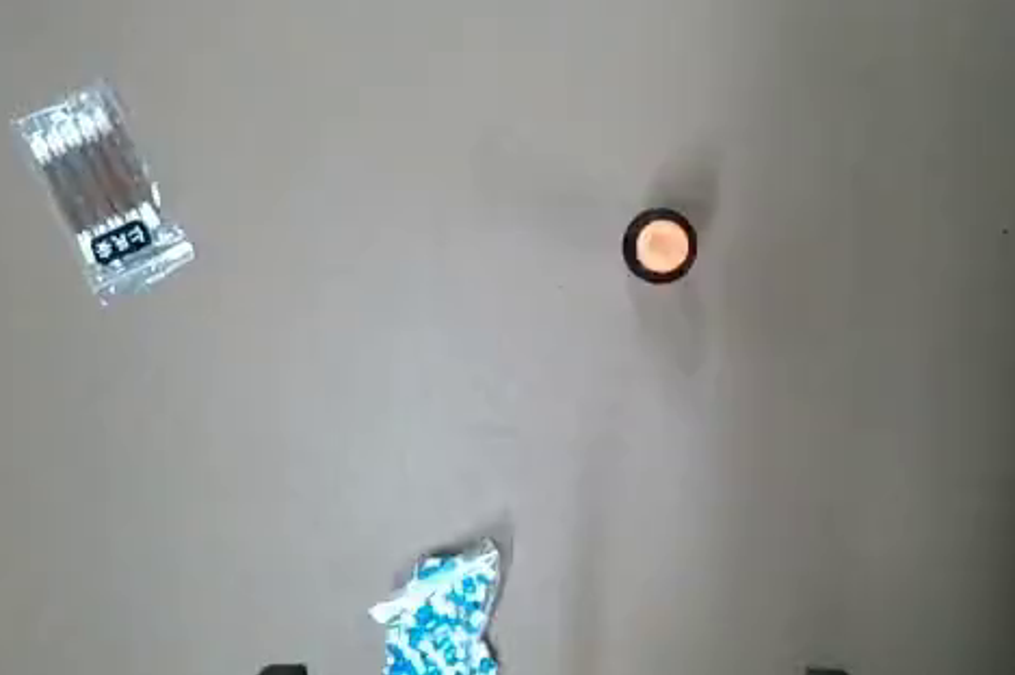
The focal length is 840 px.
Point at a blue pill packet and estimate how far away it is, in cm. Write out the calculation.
Location: (436, 628)
Endpoints: (368, 611), (494, 611)
Size in the image = 494 - 368 = 126 px
Actual size: about 9.0 cm
Distance = focal length * actual size / size in the image = 840 * 9.0 / 126 = 60.0 cm
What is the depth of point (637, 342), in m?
0.577
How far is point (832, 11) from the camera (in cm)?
53.7
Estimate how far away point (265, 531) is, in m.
0.604
